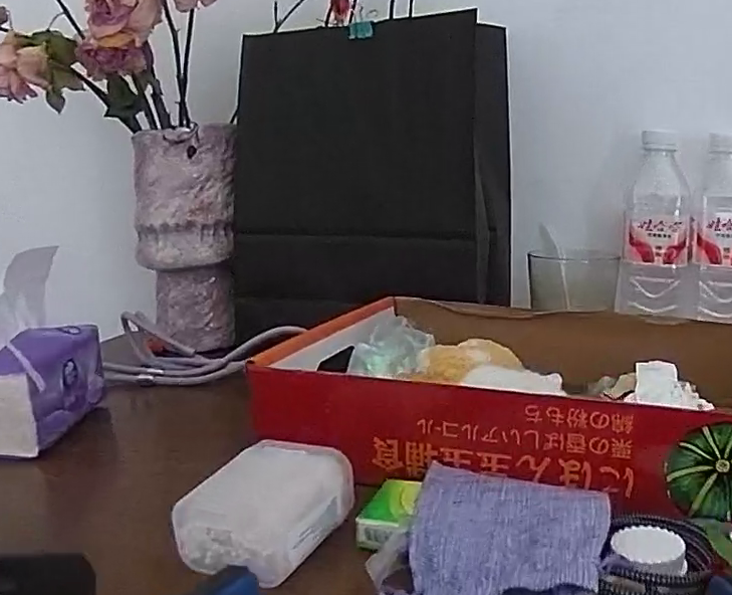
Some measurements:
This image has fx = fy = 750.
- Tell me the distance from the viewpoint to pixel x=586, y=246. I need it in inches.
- 27.5 in
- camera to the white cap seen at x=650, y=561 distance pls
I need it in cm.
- 30.4 cm
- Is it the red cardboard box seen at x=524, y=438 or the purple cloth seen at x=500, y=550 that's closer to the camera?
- The purple cloth
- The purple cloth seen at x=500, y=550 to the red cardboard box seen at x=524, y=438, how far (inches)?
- 3.7 in
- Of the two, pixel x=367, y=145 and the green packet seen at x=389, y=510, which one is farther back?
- Pixel x=367, y=145
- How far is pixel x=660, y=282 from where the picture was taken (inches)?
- 24.4 in
